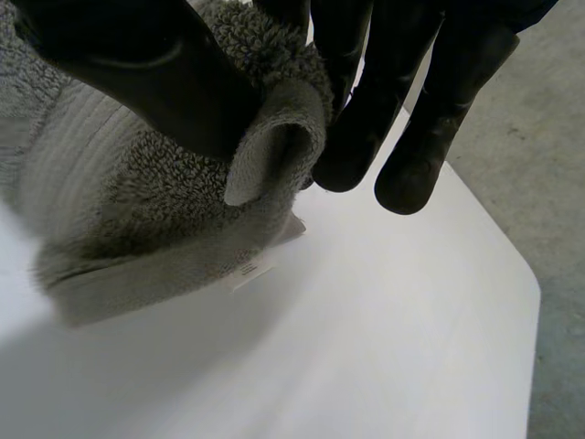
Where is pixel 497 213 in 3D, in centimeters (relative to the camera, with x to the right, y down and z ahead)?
(35.5, -0.5, 61.0)

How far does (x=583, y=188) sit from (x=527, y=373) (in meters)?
0.29

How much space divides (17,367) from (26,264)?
49 millimetres

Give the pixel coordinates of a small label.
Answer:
(249, 267)

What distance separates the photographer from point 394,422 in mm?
269

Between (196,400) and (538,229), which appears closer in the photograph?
(196,400)

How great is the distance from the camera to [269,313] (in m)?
0.25

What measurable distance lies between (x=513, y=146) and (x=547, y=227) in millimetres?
142

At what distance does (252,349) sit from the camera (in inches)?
9.09

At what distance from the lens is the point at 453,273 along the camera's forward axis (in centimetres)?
43.2

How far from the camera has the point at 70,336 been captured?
0.18 m

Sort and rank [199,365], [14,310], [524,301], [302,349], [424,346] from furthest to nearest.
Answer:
[524,301]
[424,346]
[302,349]
[199,365]
[14,310]

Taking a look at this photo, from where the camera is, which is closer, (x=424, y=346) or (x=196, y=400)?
(x=196, y=400)

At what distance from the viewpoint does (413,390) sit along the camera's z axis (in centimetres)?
29.7

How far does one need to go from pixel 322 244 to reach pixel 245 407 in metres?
0.15

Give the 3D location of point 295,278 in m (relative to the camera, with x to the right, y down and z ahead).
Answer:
(0.005, 0.048, 0.281)

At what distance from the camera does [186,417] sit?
19.2cm

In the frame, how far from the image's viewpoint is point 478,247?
51.4 centimetres
